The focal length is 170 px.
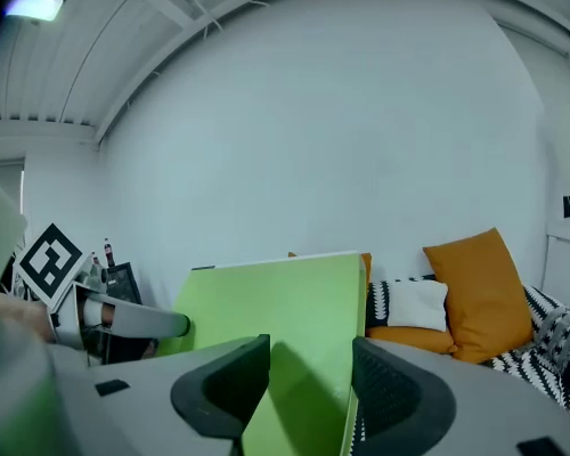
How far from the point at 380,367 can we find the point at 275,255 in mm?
851

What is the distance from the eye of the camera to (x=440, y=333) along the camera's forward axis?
41.4cm

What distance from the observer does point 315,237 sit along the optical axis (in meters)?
0.814

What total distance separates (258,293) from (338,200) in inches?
27.64

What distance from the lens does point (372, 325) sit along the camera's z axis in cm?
62.3

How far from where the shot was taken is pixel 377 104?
662 millimetres

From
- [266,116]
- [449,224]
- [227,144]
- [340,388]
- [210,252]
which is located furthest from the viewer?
[210,252]

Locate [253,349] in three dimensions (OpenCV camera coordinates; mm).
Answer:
(-20, 68, 84)

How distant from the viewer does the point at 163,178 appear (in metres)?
1.199

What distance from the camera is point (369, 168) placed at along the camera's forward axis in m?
0.702

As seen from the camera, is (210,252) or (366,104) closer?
(366,104)

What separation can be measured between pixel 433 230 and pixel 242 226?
0.963 metres

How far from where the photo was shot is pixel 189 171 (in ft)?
3.563

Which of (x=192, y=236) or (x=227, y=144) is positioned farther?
(x=192, y=236)

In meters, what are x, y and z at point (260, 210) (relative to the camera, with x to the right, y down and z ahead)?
(-0.128, -0.093, 0.911)

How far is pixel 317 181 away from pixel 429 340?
82.6cm

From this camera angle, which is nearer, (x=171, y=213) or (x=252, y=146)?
(x=252, y=146)

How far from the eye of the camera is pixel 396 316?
21.70 inches

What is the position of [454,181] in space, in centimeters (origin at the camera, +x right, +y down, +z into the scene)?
(73.9, -24.0, 55.6)

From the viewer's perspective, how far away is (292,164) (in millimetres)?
833

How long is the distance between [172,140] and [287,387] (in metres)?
1.543

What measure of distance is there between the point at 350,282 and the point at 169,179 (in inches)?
56.90

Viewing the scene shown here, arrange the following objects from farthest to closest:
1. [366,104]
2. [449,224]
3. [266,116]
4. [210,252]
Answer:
1. [210,252]
2. [266,116]
3. [366,104]
4. [449,224]
